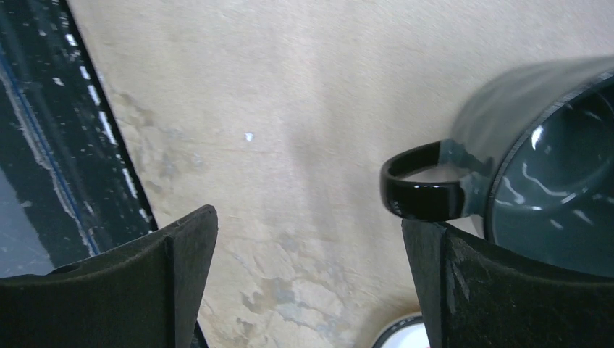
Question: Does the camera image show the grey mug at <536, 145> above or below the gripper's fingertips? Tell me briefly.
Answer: In the camera image, the grey mug at <536, 145> is above the gripper's fingertips.

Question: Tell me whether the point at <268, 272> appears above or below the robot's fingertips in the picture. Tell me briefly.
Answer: In the picture, the point at <268, 272> is below the robot's fingertips.

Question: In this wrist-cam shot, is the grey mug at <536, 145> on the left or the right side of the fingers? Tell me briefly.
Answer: The grey mug at <536, 145> lies to the gripper's right.

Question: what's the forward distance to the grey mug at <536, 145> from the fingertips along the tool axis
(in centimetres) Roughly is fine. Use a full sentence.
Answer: Only counting the approach direction, the grey mug at <536, 145> is forward of the fingertip plane by 3cm.

